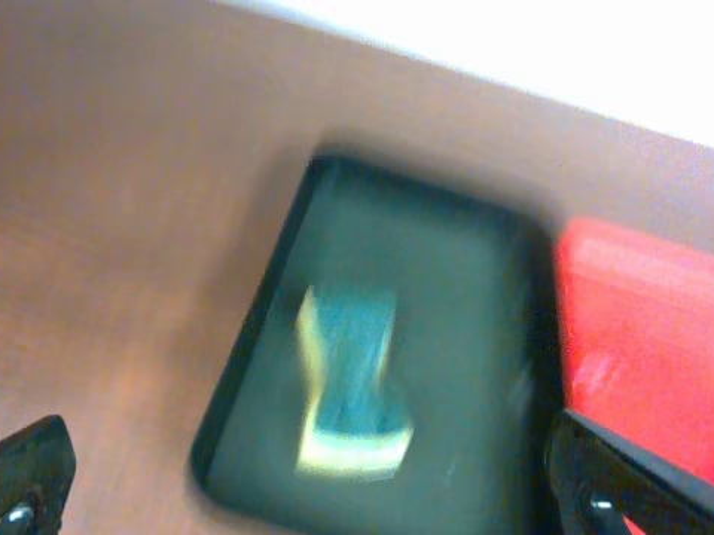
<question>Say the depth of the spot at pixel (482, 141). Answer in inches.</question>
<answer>about 19.1 in</answer>
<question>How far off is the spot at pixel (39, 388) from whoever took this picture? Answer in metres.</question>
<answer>about 0.243 m</answer>
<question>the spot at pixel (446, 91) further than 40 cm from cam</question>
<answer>yes</answer>
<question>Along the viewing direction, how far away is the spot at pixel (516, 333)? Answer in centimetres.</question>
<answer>about 34.5 cm</answer>
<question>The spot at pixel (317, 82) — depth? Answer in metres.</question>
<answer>about 0.481 m</answer>
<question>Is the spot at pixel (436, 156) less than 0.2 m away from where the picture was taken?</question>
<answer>no</answer>
